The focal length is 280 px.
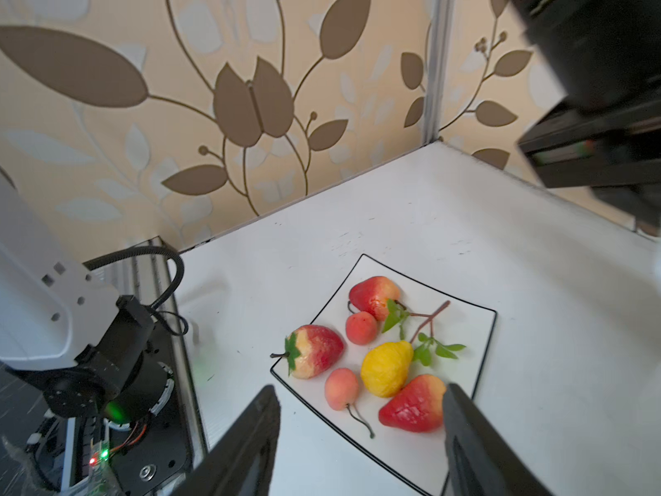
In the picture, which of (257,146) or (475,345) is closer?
(475,345)

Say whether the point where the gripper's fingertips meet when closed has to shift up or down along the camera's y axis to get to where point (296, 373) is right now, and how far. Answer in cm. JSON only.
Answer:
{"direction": "down", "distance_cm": 8.2}

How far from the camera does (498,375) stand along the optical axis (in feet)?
1.053

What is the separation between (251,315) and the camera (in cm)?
43.6

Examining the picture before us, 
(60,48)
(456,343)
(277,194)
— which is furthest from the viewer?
(277,194)

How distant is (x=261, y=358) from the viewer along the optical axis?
0.386 metres

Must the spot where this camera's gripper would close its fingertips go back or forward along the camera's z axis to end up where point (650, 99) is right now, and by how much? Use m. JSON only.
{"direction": "back", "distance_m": 0.019}

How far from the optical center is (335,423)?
1.025 feet

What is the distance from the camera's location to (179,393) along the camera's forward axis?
0.363 meters

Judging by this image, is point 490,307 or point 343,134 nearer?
point 490,307

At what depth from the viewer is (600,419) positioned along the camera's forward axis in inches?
10.74

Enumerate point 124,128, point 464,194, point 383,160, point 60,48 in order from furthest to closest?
point 383,160
point 464,194
point 124,128
point 60,48

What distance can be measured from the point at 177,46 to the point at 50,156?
241 mm

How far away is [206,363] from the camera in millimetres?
394

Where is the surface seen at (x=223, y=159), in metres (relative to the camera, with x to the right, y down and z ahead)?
(-0.209, -0.166, 0.574)

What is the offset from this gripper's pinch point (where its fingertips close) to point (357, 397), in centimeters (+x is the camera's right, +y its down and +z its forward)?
(2.4, 11.3, 23.0)

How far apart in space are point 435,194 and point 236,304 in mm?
442

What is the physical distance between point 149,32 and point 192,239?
1.137ft

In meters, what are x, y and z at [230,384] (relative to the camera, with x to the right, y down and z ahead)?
(-0.124, 0.160, 0.370)

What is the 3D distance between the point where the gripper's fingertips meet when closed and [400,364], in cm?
22.4

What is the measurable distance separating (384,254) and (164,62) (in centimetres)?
44.9

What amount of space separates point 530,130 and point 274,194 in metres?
0.591

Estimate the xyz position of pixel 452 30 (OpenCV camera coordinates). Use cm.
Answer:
(29.2, -48.6, 62.4)

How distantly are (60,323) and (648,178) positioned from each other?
0.343 m

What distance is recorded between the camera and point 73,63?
1.348 feet

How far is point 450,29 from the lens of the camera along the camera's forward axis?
0.628 metres

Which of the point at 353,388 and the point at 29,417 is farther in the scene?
the point at 29,417
